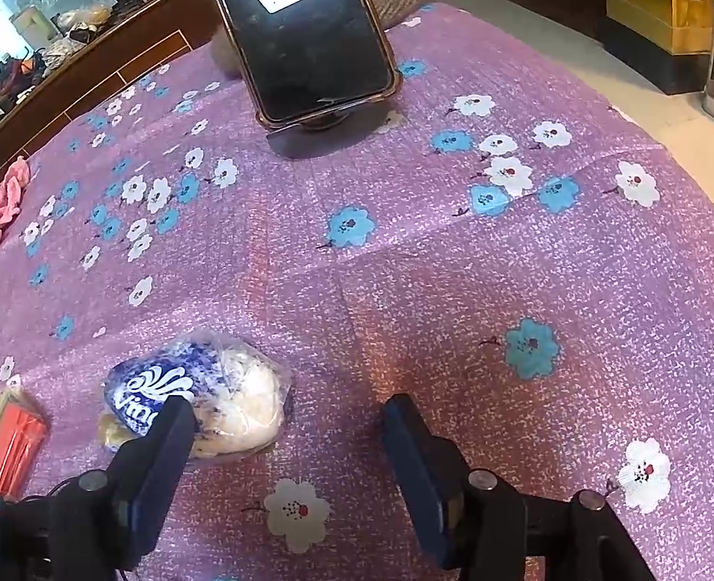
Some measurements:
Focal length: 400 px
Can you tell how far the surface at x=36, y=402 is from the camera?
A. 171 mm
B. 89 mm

A

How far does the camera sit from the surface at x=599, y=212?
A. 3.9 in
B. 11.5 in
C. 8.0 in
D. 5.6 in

D

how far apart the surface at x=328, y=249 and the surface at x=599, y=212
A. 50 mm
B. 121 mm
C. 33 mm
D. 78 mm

B

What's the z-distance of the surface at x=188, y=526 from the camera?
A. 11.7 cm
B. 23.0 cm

A

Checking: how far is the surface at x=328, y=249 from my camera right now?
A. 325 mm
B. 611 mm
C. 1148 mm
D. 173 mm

D

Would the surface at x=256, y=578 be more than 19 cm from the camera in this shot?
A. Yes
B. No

B

